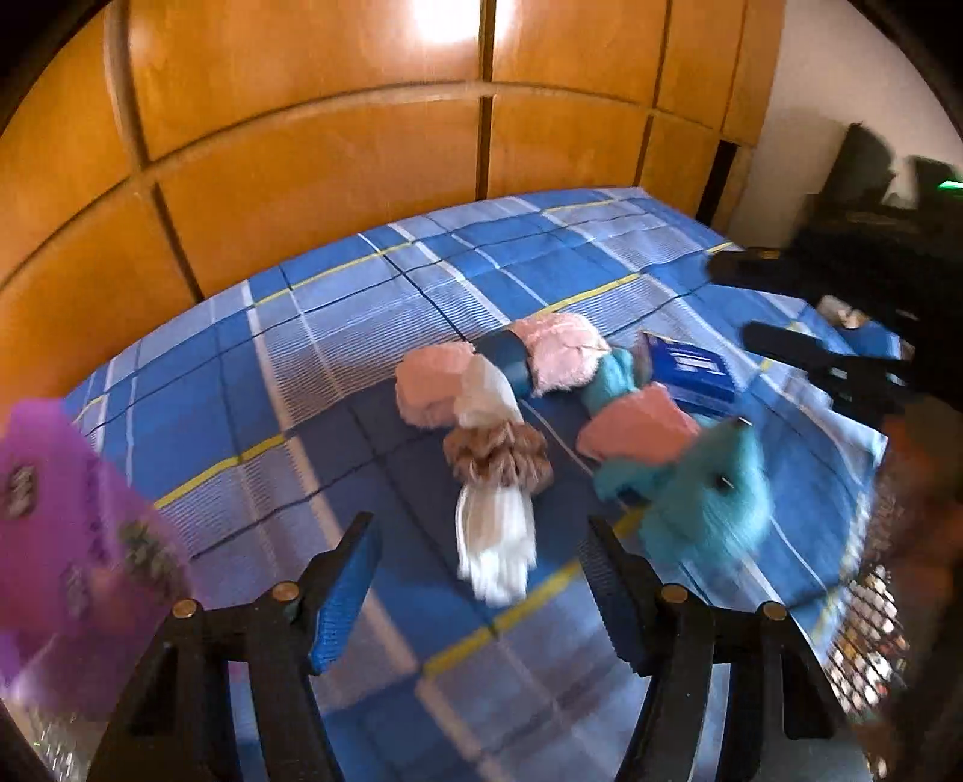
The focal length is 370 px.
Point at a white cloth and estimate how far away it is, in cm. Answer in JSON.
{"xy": [493, 517], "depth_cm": 16.1}
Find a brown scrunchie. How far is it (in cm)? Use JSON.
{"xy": [506, 455], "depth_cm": 16.6}
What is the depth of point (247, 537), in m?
0.164
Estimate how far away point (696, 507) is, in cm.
13.7
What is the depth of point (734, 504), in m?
0.131
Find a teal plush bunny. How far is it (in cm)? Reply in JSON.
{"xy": [710, 511], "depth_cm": 13.4}
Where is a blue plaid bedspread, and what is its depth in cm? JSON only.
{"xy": [252, 416], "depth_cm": 21.0}
